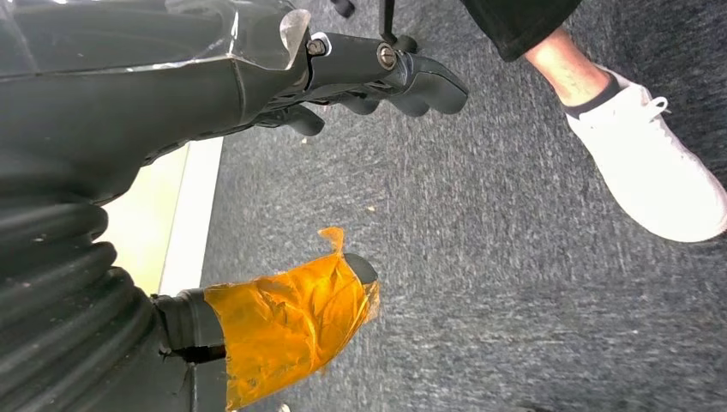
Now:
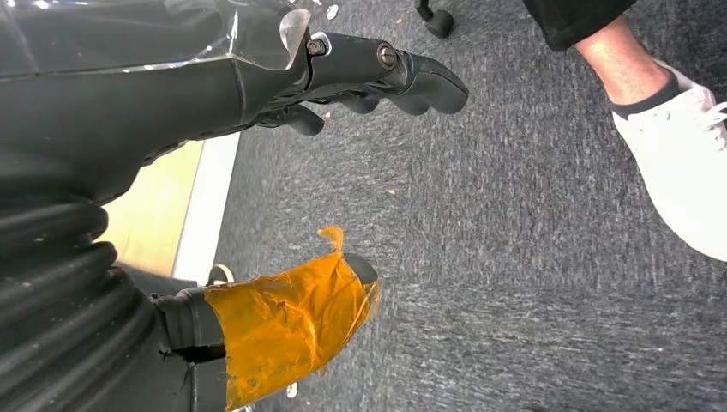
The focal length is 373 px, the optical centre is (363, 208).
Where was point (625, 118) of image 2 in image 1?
[576, 117]
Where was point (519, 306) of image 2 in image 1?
[502, 306]
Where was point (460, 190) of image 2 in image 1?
[437, 201]
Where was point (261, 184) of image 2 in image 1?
[242, 213]
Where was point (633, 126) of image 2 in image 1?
[584, 125]
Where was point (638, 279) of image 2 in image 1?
[608, 267]
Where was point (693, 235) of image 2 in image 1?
[651, 220]
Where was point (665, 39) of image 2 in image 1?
[606, 48]
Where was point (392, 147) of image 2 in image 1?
[368, 166]
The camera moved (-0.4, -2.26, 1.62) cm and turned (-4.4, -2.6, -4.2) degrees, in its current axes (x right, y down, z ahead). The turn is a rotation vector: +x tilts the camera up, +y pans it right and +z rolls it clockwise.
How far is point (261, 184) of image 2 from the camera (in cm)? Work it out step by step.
Same point in image 1: (242, 213)
Lens distortion: small
With the camera's turn undone = (242, 213) rotated by (4.4, 2.6, 4.2) degrees = (261, 176)
Shift in y = 176 - 184 = -8 px, too small to triangulate
Depth ~ 106.3 cm
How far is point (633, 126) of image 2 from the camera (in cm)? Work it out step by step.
Same point in image 1: (584, 125)
Lens distortion: small
With the camera's turn undone = (584, 125) rotated by (4.4, 2.6, 4.2) degrees = (619, 109)
Shift in y = 109 - 126 = -17 px
Pixels from centre = 109 - 208 = -99 px
Depth = (focal length * move down - pixels from centre * move ahead) / shift = (373 * (-2.26) - (-99) * 1.62) / (-17) = (-842.98 - (-160.38)) / (-17) = -682.6 / (-17) = 40.2 cm
